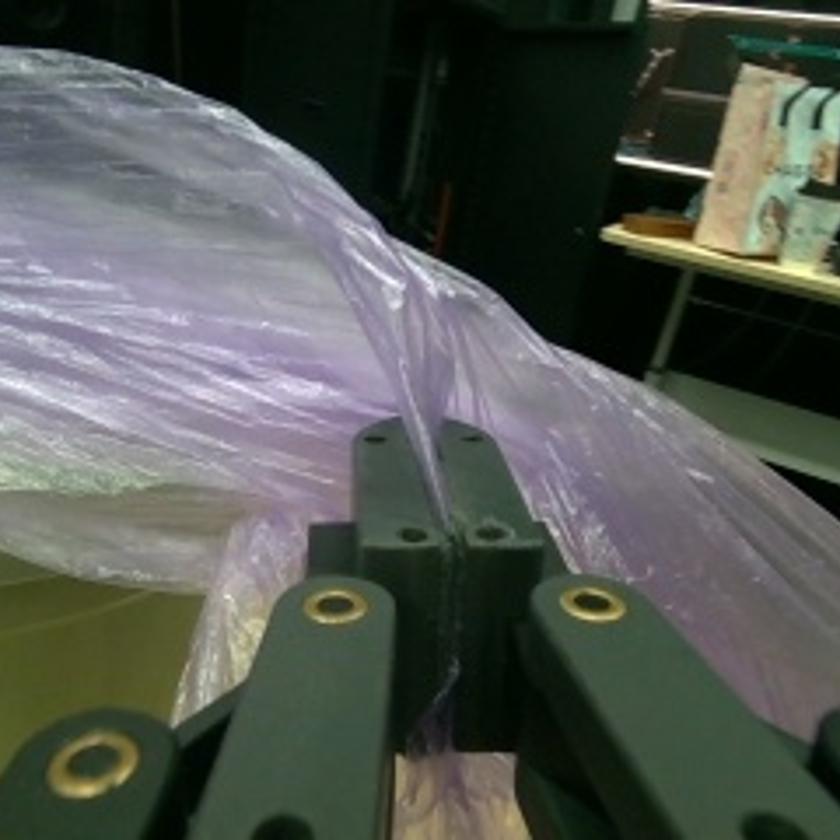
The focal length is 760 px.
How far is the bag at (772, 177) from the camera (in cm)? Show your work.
Physical span ~ 29.3 cm
Opposite edges: (753, 255), (797, 78)
Span in pixels = sqrt((797 - 753)**2 + (255 - 78)**2) = 182 px
Distance from the camera = focal length * physical span / span in pixels = 760 * 29.3 / 182 = 122.4 cm
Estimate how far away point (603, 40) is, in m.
1.559
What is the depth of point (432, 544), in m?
0.078
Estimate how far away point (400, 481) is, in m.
0.092
